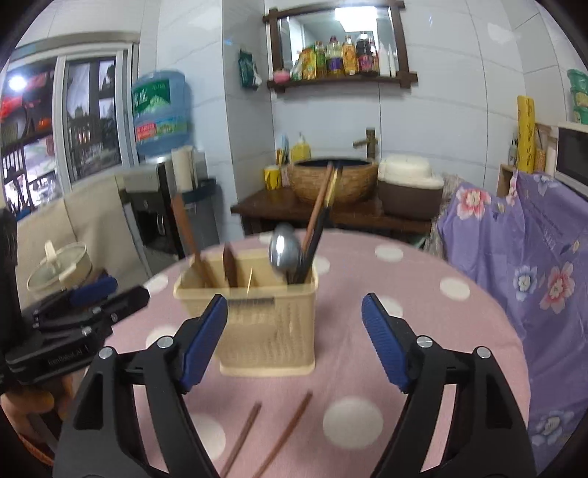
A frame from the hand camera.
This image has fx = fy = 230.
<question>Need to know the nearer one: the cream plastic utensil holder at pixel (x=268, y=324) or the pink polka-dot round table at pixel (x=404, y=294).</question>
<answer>cream plastic utensil holder</answer>
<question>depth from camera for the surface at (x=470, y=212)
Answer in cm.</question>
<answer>56.0</answer>
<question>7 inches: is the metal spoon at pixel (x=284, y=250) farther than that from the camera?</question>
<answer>yes</answer>
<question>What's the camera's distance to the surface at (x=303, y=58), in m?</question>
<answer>0.860</answer>
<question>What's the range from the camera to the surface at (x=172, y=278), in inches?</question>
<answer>18.8</answer>
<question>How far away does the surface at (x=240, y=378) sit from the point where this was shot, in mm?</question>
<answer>258</answer>
